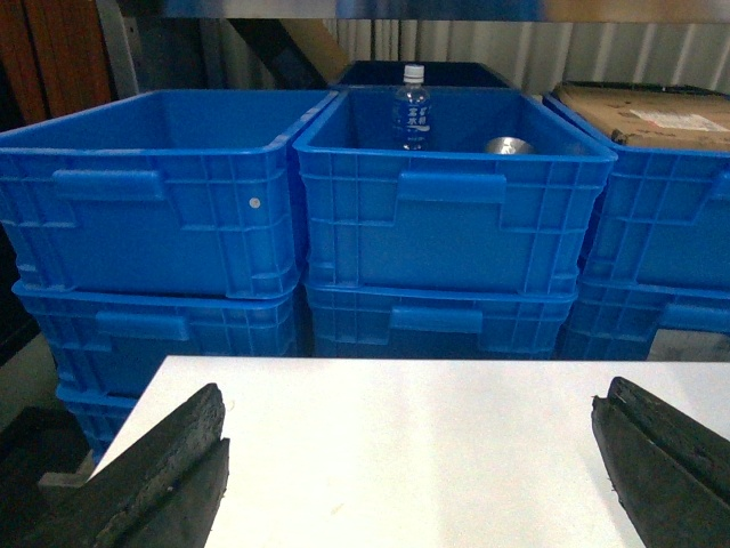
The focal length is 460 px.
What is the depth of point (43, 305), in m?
0.51
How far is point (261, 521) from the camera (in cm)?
33.8
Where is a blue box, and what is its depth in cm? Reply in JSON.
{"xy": [454, 217], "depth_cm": 46.8}
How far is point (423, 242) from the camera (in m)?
0.49
